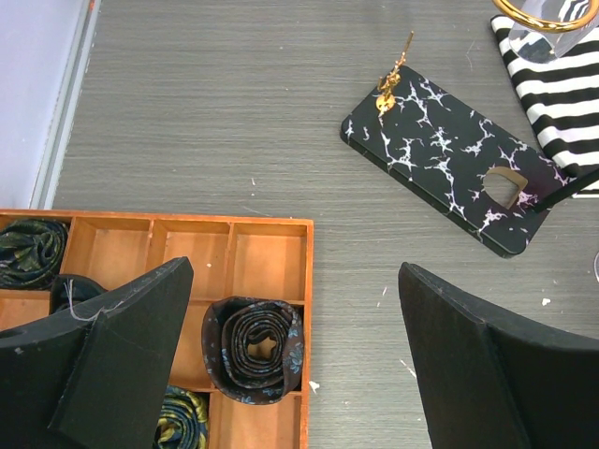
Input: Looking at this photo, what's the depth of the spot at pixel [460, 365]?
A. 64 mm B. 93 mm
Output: B
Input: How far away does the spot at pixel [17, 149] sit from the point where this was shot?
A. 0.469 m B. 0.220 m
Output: A
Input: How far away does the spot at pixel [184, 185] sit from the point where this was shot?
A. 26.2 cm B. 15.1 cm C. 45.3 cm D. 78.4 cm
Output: C
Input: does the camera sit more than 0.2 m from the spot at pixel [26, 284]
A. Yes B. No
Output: A
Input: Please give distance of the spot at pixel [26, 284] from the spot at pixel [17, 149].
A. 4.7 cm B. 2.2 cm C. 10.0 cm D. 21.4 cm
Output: D
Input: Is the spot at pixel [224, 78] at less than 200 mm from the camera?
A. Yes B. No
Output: B
